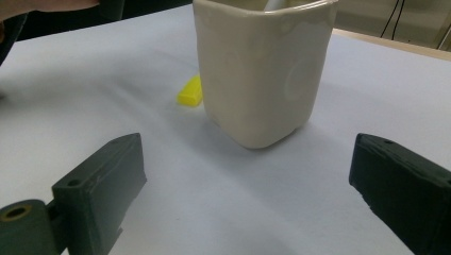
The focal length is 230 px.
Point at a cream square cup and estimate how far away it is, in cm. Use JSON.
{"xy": [262, 47], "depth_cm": 13.2}
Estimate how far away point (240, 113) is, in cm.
16.5
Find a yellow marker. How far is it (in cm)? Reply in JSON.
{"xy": [189, 95], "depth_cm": 24.2}
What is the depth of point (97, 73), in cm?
32.1
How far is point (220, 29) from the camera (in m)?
0.144
